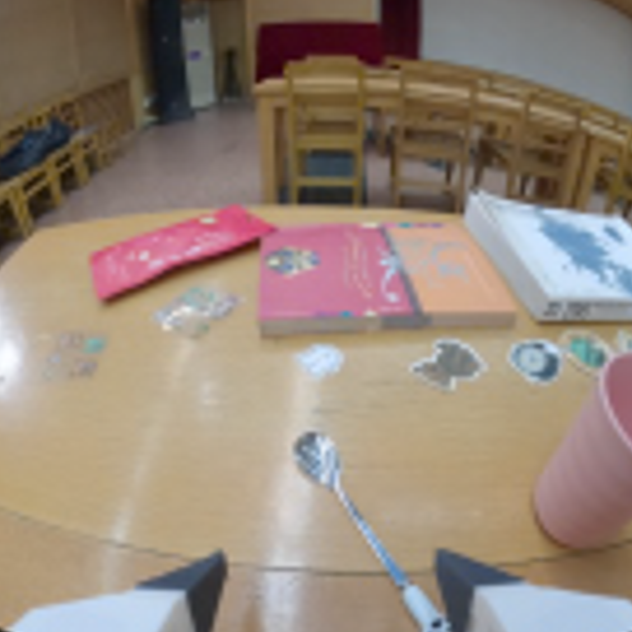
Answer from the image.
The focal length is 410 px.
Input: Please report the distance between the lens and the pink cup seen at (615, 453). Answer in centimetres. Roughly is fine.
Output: It's about 13 cm away.
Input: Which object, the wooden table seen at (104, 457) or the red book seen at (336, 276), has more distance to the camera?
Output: My answer is the red book.
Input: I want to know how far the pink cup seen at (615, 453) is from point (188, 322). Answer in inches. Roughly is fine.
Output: Approximately 13 in.
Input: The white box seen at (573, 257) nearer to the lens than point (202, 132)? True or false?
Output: true
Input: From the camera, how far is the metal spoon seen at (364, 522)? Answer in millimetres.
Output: The depth is 209 mm.
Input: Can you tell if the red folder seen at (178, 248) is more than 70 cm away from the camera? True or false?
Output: false
